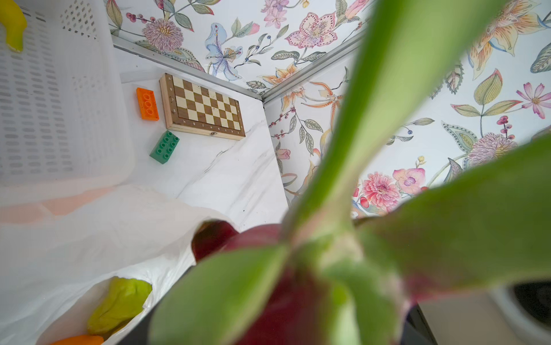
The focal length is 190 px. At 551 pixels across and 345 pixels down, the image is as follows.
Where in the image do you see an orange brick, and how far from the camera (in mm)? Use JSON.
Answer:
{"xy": [147, 103], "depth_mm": 418}

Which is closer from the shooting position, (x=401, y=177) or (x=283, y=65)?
(x=401, y=177)

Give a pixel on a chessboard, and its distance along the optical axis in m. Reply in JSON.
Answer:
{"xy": [205, 107], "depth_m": 0.523}

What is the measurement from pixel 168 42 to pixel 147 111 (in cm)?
20.9

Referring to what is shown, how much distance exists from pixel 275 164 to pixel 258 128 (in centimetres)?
15.0

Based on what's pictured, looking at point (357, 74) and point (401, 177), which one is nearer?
point (357, 74)

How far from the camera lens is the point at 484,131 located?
20.64 inches

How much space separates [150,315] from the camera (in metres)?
0.06

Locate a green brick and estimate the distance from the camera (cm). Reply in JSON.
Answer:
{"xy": [164, 147], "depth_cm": 41.1}

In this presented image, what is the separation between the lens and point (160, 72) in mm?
472

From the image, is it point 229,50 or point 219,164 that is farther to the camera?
point 229,50

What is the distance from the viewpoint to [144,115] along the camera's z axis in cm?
40.6

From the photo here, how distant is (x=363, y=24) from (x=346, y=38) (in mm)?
59

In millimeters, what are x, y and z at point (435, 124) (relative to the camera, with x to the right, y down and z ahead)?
(491, -121, 580)

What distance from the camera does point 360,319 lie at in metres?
0.07

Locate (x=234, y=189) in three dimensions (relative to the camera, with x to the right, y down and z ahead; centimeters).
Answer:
(-11.5, 5.9, 57.4)

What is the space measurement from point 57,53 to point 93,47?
10.3 centimetres

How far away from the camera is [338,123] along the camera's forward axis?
0.158ft

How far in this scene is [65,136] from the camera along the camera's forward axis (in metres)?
0.30

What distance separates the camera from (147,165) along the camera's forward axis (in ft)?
1.30
